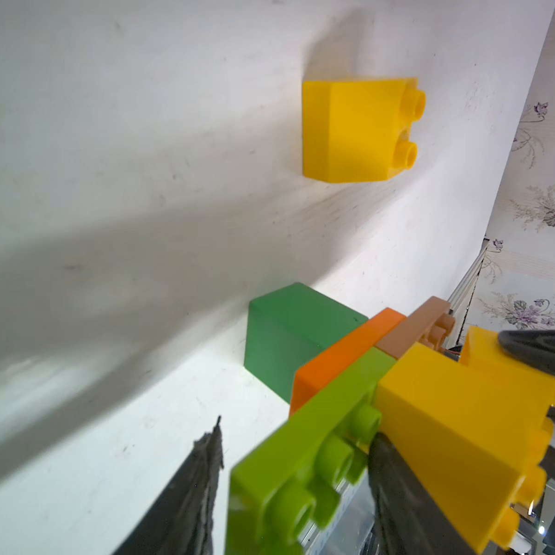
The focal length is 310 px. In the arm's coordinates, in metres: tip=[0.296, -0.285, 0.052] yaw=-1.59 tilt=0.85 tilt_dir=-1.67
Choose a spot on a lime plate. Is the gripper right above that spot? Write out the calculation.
Lime plate: at (304, 461)
Spot straight below the gripper: (209, 371)
Offset right in the picture ≈ -0.010 m (measured parallel to the ground, though from here the point appears right of the landing spot)
Offset up in the picture ≈ 0.020 m (measured parallel to the ground, though from here the point appears below the landing spot)
Picture right, in the arm's axes = (cos(yaw), sin(yaw)) = (cos(-1.59), sin(-1.59)) = (-0.019, -1.000)
Picture up, in the arm's axes = (-sin(yaw), cos(yaw)) = (1.000, -0.019)
Move = offset right × picture right + offset up × picture up = -0.010 × (-0.019, -1.000) + 0.020 × (1.000, -0.019) = (0.020, 0.010) m
Target = tip + move = (0.296, -0.285) + (0.020, 0.010) = (0.316, -0.275) m
Length of the move = √(0.020² + 0.010²) = 0.022 m
Lined up (within 0.02 m)? 0.022 ≥ 0.02, so no
